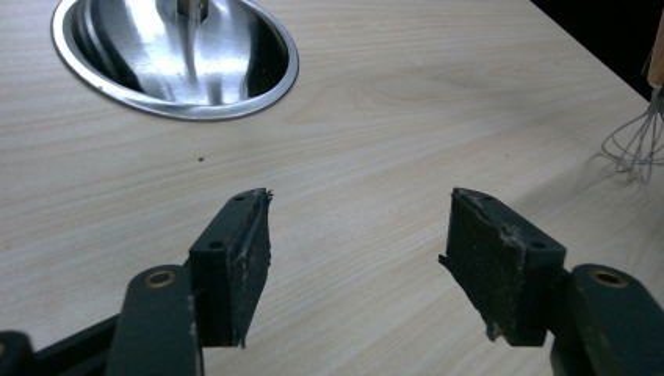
Operator: Estimate the distance that separates the bowl at [101, 74] and pixel [599, 227]. Use cm. Spell it out.
Robot: Thirty-six centimetres
Operator: How much further away from here is pixel [379, 83] than the bowl at [101, 74] in cm? Spell it out.
Robot: Ten centimetres
Operator: Tell me the distance between pixel [417, 304] and pixel [426, 347]. Use cm. Spell it out.
Robot: Two centimetres
Operator: Next, the distance between pixel [43, 209] and pixel [379, 83]. Use cm. Spell it out.
Robot: Twenty-three centimetres
